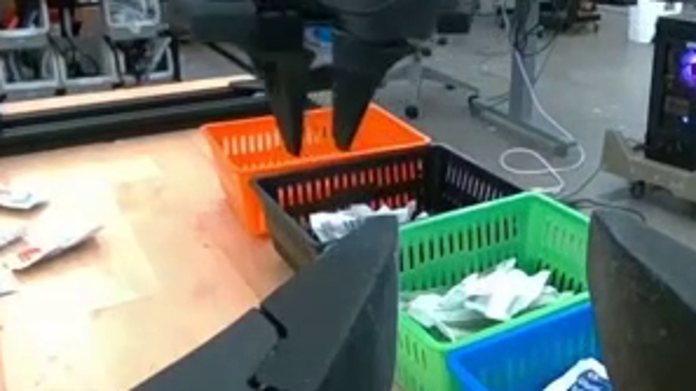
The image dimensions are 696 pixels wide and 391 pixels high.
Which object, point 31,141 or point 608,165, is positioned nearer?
point 31,141

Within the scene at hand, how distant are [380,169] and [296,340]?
48.8cm

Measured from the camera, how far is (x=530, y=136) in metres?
2.84

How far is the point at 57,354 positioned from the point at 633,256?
1.313ft

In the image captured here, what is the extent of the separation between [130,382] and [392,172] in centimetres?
23.7

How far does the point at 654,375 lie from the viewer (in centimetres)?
8.2

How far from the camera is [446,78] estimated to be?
3292mm

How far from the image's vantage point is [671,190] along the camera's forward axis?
226.2cm

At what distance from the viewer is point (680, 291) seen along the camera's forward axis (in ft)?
0.25

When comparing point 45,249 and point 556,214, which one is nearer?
point 556,214

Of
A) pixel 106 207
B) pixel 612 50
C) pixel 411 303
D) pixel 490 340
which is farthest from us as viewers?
pixel 612 50

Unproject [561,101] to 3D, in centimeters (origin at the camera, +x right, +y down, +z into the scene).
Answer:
(94.4, -41.2, 326.1)

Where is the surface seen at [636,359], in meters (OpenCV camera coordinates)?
(0.033, 0.019, 0.087)

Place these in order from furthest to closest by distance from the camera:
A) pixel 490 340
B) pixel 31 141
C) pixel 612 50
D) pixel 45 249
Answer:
pixel 612 50 → pixel 31 141 → pixel 45 249 → pixel 490 340

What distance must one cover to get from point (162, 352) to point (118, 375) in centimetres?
2.7

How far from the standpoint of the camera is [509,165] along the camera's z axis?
2.63m

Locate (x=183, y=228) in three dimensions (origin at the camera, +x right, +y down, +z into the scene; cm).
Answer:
(-11.7, 2.2, 57.1)

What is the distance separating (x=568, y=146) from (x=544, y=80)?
970 mm

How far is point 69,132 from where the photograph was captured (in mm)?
732

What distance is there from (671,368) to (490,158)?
2.65m

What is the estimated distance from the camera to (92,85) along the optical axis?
7.070 feet

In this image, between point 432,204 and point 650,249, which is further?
point 432,204

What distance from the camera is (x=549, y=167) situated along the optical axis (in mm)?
2598
